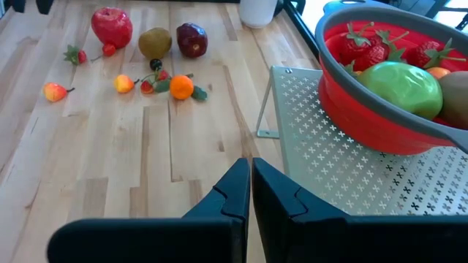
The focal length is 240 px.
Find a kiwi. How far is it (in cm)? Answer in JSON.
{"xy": [155, 40], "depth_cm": 47.7}
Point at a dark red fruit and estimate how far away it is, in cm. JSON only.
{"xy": [192, 37], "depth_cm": 48.6}
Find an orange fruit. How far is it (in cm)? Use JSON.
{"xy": [180, 86], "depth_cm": 42.5}
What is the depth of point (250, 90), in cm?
48.4
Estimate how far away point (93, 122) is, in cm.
39.4
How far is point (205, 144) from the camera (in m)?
0.39
